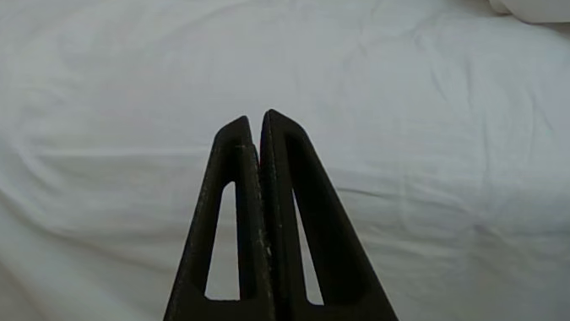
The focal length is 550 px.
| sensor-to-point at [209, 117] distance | 0.347 m |
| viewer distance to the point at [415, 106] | 0.371 m |
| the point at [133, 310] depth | 0.387 m |
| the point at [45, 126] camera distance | 0.337 m |
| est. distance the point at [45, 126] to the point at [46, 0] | 0.131 m |
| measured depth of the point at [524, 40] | 0.434 m |
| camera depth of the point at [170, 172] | 0.339 m |
